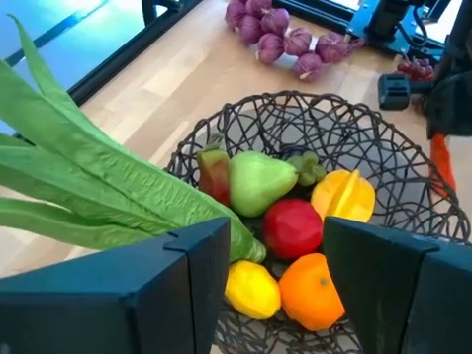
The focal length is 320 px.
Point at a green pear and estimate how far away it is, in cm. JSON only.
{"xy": [262, 176], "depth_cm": 36.5}
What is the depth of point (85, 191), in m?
0.176
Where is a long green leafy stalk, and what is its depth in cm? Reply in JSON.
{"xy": [78, 171], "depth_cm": 17.1}
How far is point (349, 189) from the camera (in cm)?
38.0
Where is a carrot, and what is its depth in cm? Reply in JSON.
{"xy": [443, 156], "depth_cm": 43.5}
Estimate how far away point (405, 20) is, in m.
0.603
